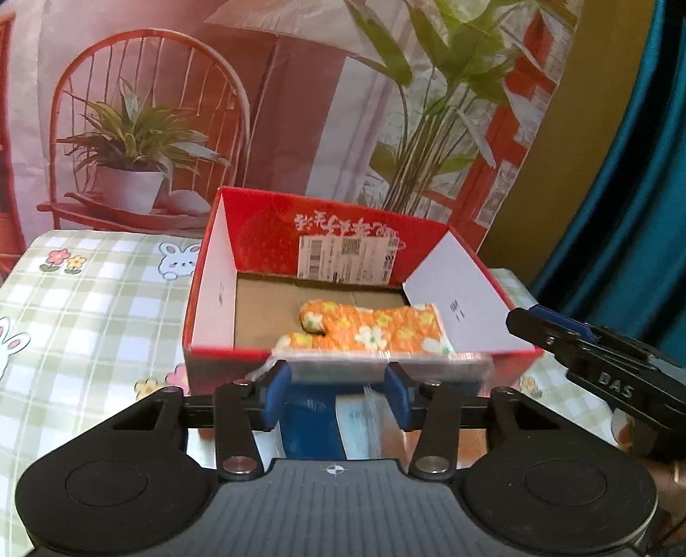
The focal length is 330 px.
How much farther away does the point at column 256, row 115 sit than the point at column 380, row 464? Use a full sentence.
Relative to the camera, the point at column 256, row 115 is deeper than the point at column 380, row 464 by 389 mm.

Depth check: is the point at column 341, row 354 in front of the point at column 125, row 317 from the camera's point of view? Write 1 for yes and 0 for no.
1

Tell me how far into the scene the point at column 561, row 226 sits, measured from the camera. Use a full sentence.
Along the camera's viewing axis, the point at column 561, row 226 is 671 mm out.

Find the real distance, not the image one, between the point at column 295, row 450 and the point at column 341, row 354. Use a full sentence.
The Euclidean distance from the point at column 295, row 450 to the point at column 341, row 354 measures 62 mm.

Less than 80 mm between the lens and the point at column 374, row 451? Write 1 for yes and 0 for no.
0

Estimate the camera's range to the point at column 295, row 450. Use a full sentence.
From where the picture was taken, the point at column 295, row 450 is about 166 mm away.

How far apart are the point at column 380, row 464 and the point at column 561, row 226 in real space, point to point? Use a full sentence.
Between the point at column 380, row 464 and the point at column 561, row 226, the distance is 830 mm.

